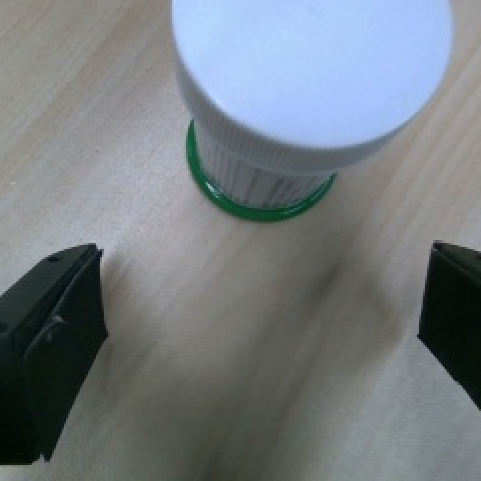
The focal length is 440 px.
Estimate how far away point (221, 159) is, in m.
0.09
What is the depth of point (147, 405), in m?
0.11
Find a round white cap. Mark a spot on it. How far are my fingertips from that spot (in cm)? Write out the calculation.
Where the fingertips would meet: at (257, 269), depth ≈ 11.4 cm
Round white cap: at (309, 75), depth ≈ 5.9 cm
Ahead = object depth - fingertip depth = 5.9 - 11.4 = -5.5 cm
Right of the fingertips ≈ 0.3 cm
Down from the fingertips ≈ -3.0 cm
Total distance = √(ahead² + right² + down²) = √((-5.5)² + 0.3² + (-3.0)²) = 6.3 cm
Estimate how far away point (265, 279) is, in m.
0.11
